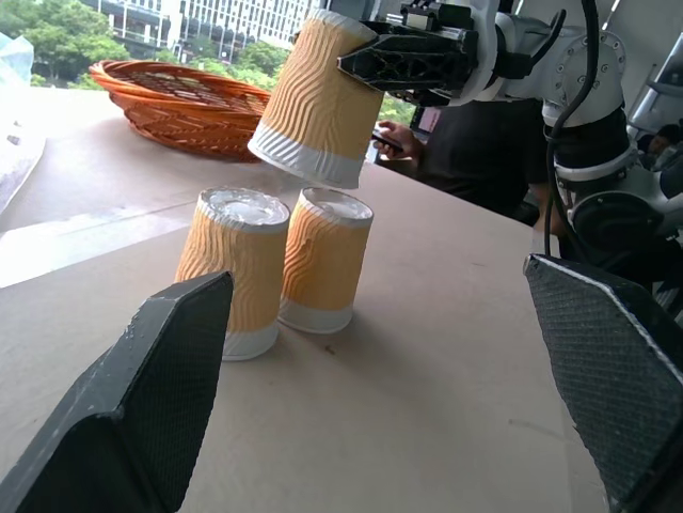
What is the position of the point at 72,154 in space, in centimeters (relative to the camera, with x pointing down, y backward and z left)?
(-11.0, -43.6, 28.3)

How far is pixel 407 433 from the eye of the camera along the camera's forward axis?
22.9 centimetres

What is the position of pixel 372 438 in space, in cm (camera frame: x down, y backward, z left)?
(9.4, -21.9, -1.6)

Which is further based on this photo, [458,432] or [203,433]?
[458,432]

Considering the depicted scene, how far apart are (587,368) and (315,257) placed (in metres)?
0.212

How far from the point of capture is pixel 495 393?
0.284m

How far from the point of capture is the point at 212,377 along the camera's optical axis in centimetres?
8.6

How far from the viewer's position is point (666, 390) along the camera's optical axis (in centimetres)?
6.2

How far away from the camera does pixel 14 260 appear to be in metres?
0.258

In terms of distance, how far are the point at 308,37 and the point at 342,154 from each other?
0.074 metres

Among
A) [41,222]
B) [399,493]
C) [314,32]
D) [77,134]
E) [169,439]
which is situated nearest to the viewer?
[169,439]

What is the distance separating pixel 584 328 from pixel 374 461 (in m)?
0.159

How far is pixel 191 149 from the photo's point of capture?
0.540 m

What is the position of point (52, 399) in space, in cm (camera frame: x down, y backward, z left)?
(6.1, -18.0, 12.5)

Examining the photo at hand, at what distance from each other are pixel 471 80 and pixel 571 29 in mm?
98

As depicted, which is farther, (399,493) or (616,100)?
(616,100)

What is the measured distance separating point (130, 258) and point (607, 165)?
0.377m

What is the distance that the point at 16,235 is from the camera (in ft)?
0.925

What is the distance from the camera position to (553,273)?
3.48 inches

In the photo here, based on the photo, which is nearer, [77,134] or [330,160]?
[330,160]

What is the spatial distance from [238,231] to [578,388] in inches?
6.88

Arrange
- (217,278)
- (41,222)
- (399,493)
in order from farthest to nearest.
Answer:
(41,222), (399,493), (217,278)

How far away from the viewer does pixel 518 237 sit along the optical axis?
0.638 meters
